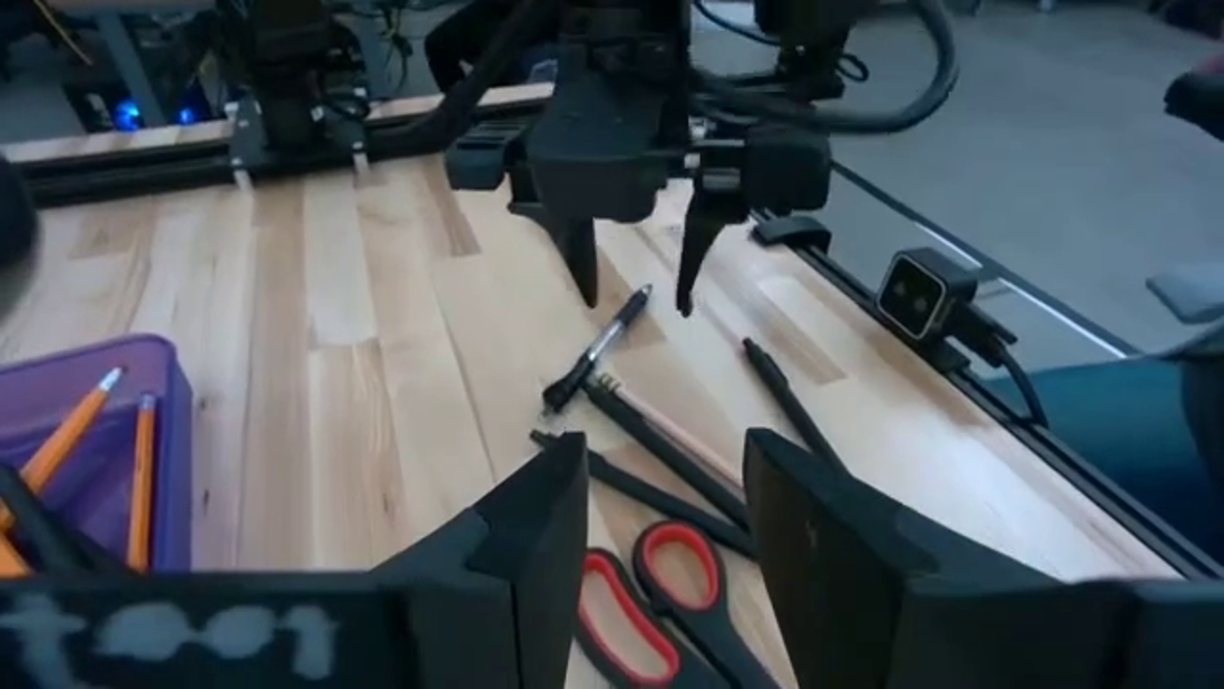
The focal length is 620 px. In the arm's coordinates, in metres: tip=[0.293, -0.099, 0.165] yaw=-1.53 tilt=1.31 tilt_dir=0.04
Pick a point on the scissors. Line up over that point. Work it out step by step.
Scissors: pixel (651, 594)
Going straight down, the gripper lands: below the image
Error right in the image: about 0.004 m
Error up in the image: about 0.076 m
Image right, in the arm's axes = (cos(yaw), sin(yaw)) = (cos(-1.53), sin(-1.53)) = (0.041, -0.999)
Image up, in the arm's axes = (-sin(yaw), cos(yaw)) = (0.999, 0.041)
Move = error right * image right + error up * image up = 0.004 * (0.041, -0.999) + 0.076 * (0.999, 0.041) = (0.076, -0.001) m
Target = tip + move = (0.293, -0.099) + (0.076, -0.001) = (0.369, -0.100) m
Length of the move = sqrt(0.076^2 + (-0.001)^2) = 0.076 m
Lined up before moving (within 0.02 m)? 0.076 >= 0.02, so no
